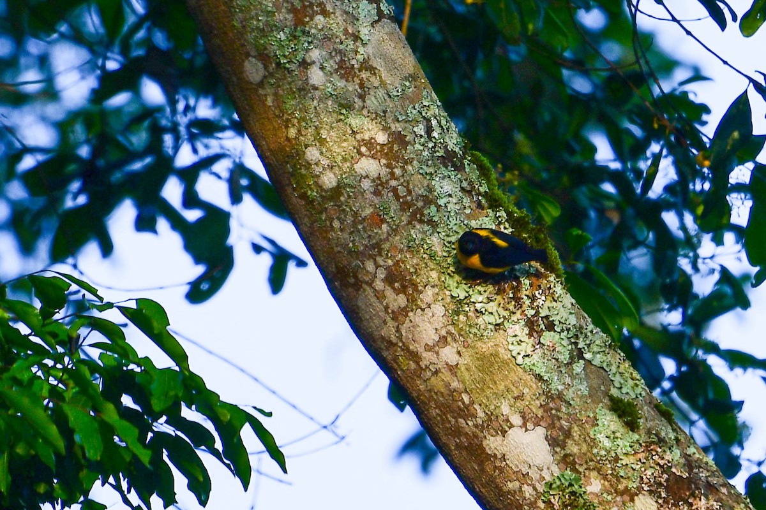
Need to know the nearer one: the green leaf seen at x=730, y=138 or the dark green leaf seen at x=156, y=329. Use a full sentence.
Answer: When the green leaf seen at x=730, y=138 and the dark green leaf seen at x=156, y=329 are compared by distance to the camera, the closer is the dark green leaf.
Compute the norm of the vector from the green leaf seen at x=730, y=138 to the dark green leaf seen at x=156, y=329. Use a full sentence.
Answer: A straight line from the green leaf seen at x=730, y=138 to the dark green leaf seen at x=156, y=329 would be 0.84 metres long.
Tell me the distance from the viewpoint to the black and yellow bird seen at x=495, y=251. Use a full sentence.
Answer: The range from the camera to the black and yellow bird seen at x=495, y=251 is 1.32 metres.
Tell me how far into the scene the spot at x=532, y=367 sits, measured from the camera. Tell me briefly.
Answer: The spot at x=532, y=367 is at a depth of 1.31 metres.
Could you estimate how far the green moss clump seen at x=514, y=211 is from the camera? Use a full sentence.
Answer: The green moss clump seen at x=514, y=211 appears at a camera distance of 1.45 metres.
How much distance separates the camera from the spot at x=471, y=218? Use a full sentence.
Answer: Relative to the camera, the spot at x=471, y=218 sits at a depth of 1.39 metres.
